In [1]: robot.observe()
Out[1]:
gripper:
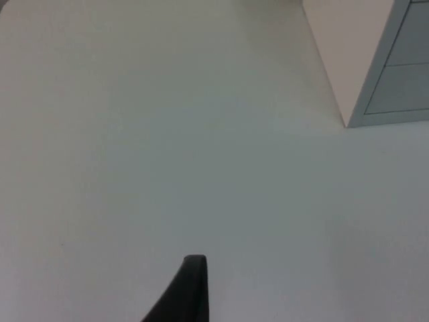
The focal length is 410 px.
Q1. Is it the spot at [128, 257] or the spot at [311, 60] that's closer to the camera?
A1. The spot at [128, 257]

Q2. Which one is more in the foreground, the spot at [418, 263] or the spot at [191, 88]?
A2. The spot at [418, 263]

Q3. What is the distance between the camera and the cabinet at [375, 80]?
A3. 44.9 centimeters

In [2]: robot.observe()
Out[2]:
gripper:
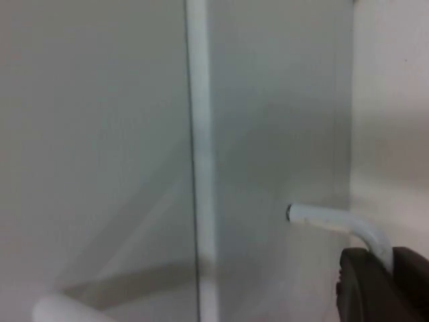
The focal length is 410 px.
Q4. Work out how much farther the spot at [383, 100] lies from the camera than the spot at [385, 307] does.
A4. 5.7 centimeters

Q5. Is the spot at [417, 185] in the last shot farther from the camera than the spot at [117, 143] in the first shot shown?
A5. No

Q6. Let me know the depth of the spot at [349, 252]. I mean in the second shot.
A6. 11.7 centimeters

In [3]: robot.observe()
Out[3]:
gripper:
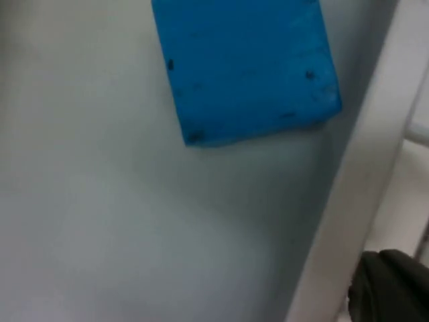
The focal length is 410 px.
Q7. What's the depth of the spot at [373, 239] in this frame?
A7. 16.9 centimeters

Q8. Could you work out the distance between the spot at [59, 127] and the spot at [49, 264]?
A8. 6.8 centimeters

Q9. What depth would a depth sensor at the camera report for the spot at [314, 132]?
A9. 17.1 centimeters

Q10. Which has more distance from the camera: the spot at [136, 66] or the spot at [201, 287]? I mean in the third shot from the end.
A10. The spot at [136, 66]

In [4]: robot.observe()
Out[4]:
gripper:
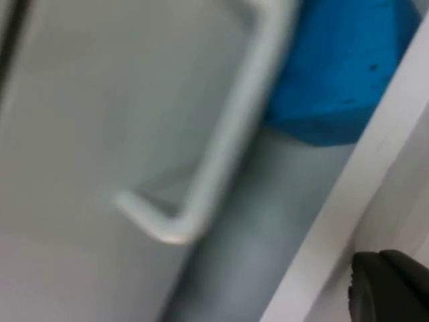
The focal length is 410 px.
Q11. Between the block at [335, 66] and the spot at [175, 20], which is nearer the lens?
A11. The spot at [175, 20]

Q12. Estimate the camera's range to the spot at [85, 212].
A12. 11.1 centimeters

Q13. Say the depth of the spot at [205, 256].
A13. 25.3 centimeters

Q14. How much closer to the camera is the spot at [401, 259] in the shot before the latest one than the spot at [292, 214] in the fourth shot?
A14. 10.7 centimeters

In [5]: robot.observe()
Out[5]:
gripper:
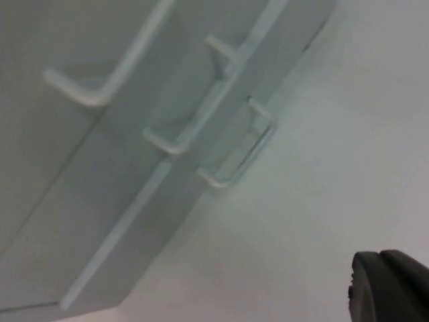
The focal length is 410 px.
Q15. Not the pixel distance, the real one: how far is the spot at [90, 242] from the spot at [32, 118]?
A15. 11.5 centimeters

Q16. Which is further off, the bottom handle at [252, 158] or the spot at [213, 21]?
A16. The bottom handle at [252, 158]

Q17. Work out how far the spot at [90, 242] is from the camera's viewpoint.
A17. 25.5 centimeters

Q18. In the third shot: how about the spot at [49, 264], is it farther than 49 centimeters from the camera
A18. No

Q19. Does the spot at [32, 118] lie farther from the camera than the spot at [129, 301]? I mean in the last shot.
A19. No

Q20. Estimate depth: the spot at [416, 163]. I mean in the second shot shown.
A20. 13.9 centimeters

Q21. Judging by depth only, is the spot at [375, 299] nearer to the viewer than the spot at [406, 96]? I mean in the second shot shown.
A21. Yes

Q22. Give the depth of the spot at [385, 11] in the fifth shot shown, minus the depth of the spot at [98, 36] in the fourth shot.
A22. 25.0 centimeters

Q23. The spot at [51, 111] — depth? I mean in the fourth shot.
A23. 9.4 centimeters

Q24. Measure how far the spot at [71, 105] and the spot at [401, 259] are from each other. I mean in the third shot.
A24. 15.5 centimeters

